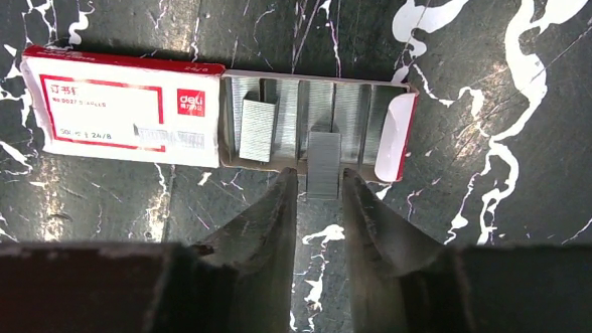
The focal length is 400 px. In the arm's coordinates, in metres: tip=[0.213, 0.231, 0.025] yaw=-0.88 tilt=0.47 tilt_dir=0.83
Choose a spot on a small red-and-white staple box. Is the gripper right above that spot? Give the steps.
Small red-and-white staple box: at (121, 118)
Going straight down, the gripper lands at: (321, 179)
Error right in the image ≈ -0.073 m
Error up in the image ≈ 0.024 m
Image right, in the arm's axes = (cos(yaw), sin(yaw)) = (cos(-0.88), sin(-0.88)) = (0.637, -0.771)
Image up, in the arm's axes = (-sin(yaw), cos(yaw)) = (0.771, 0.637)
Move = error right × image right + error up × image up = -0.073 × (0.637, -0.771) + 0.024 × (0.771, 0.637) = (-0.028, 0.072) m
Target = tip + move = (0.213, 0.231) + (-0.028, 0.072) = (0.185, 0.303) m
Distance to move = √((-0.028)² + 0.072²) = 0.077 m
Lined up (within 0.02 m)? 0.077 ≥ 0.02, so no
